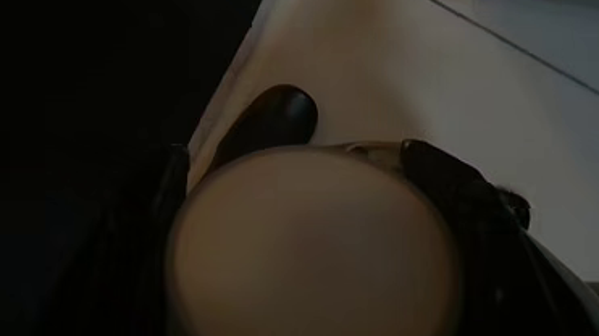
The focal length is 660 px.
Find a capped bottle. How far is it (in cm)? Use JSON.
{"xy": [315, 301], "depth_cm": 7.5}
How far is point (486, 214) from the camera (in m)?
0.08
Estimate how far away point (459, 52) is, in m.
0.69
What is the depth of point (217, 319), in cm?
7.4
